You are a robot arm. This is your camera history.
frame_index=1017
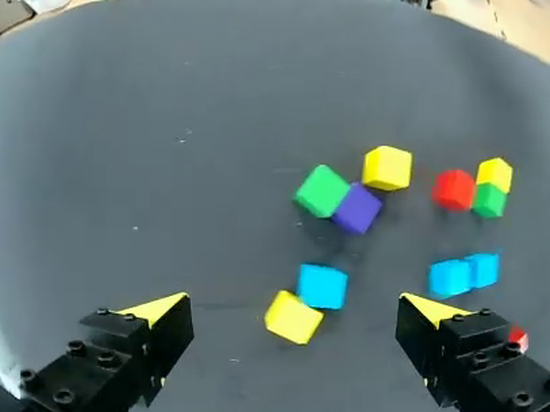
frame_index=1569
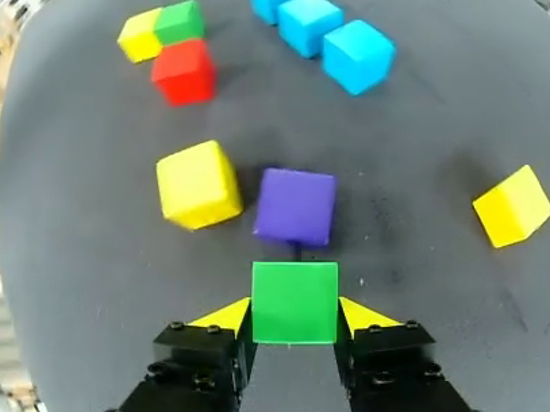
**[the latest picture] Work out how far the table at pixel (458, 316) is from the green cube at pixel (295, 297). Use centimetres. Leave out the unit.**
9.6

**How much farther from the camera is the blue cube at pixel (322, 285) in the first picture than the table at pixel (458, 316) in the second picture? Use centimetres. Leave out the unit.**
8.5

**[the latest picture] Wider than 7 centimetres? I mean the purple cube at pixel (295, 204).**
No.

